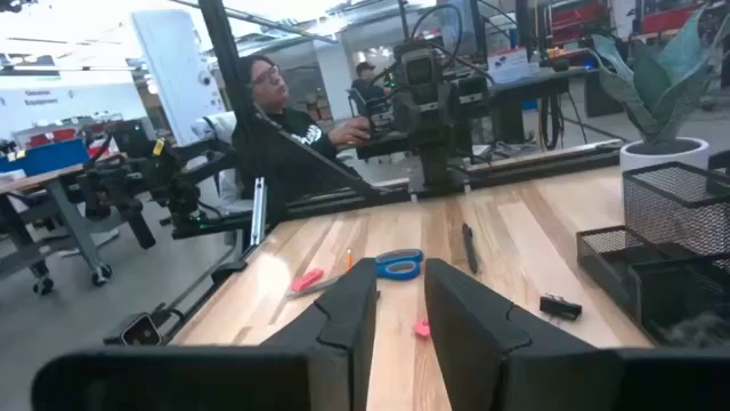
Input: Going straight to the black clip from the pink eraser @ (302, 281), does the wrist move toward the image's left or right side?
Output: right
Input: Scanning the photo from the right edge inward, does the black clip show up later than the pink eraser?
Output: no
